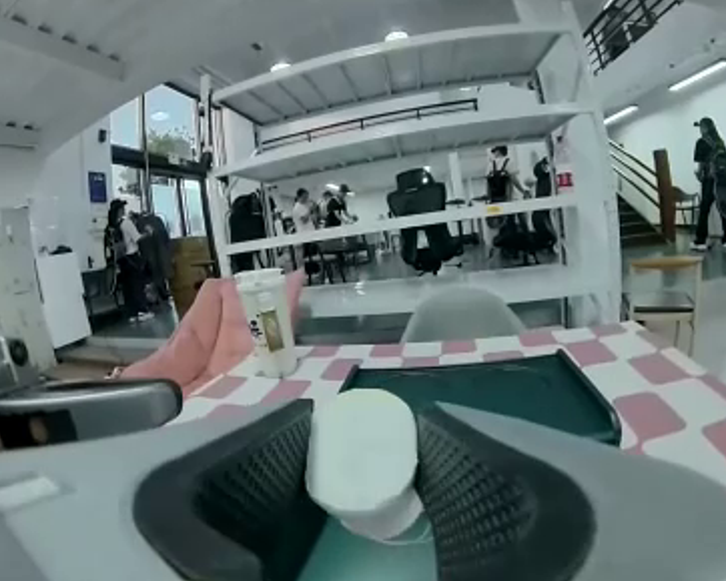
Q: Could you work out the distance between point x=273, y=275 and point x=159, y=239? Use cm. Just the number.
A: 473.1
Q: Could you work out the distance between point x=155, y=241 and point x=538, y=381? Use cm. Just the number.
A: 509.8
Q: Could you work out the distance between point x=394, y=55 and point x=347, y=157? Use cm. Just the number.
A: 60.5
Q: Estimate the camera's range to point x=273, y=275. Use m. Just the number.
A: 0.518
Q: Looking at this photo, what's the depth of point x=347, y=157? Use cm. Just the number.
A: 161.4
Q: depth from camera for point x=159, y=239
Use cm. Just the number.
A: 412.7
